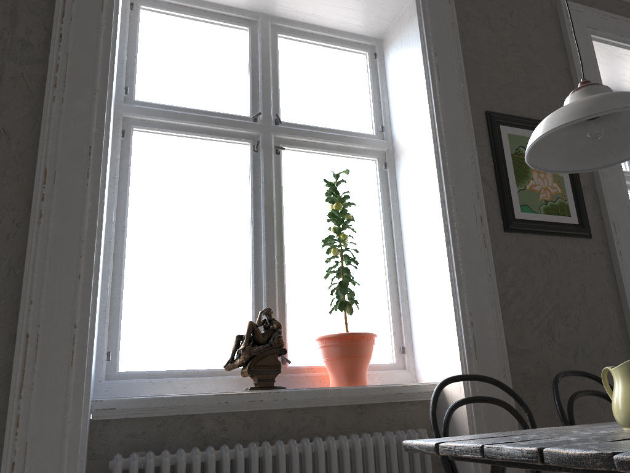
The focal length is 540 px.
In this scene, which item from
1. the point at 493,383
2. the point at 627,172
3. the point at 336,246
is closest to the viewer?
the point at 493,383

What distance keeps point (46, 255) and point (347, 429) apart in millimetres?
1258

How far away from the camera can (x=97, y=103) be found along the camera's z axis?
6.28ft

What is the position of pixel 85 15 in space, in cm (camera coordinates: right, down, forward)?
(-93, -81, 199)

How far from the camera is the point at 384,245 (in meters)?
2.68

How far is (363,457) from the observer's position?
2.07 meters

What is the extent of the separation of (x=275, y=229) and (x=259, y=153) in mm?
385

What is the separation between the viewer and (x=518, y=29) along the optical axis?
2.94m

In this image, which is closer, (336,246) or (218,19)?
(336,246)

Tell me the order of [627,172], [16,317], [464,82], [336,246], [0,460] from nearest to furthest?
[0,460] < [16,317] < [336,246] < [464,82] < [627,172]

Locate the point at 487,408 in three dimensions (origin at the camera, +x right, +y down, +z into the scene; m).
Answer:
(0.58, 0.67, 2.13)

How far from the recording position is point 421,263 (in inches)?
98.6

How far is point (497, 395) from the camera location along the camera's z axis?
216 cm

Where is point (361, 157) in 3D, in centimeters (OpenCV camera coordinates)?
(12, -40, 280)

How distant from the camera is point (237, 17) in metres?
2.75

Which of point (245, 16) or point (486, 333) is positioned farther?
point (245, 16)

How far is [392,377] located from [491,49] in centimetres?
173

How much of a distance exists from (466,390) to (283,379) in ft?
2.43

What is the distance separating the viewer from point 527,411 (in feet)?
6.33

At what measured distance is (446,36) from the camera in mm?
2672

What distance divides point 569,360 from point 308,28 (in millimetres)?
2072

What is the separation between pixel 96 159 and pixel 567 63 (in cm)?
248

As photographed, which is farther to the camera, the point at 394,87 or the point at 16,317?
the point at 394,87
